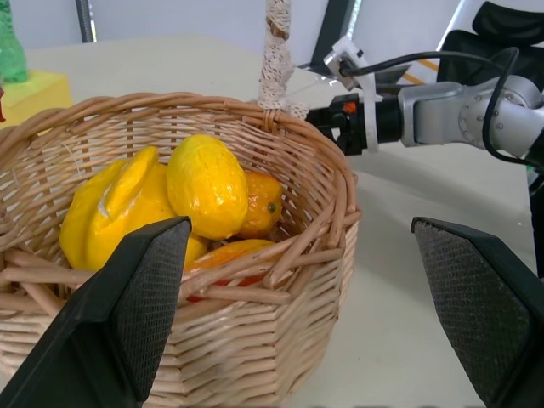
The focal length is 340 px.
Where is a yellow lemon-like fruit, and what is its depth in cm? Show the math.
Pixel: (206, 186)
Edge pixels: (174, 151), (242, 223)
Size in pixels = √((242 − 174)² + (223 − 151)²) = 99 px
True size ≈ 6.4 cm
Distance = focal length × true size ÷ size in pixels = 340 × 6.4 ÷ 99 = 22.0 cm
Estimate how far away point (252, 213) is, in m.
0.232
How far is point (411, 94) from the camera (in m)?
0.321
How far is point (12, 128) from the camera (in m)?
0.196
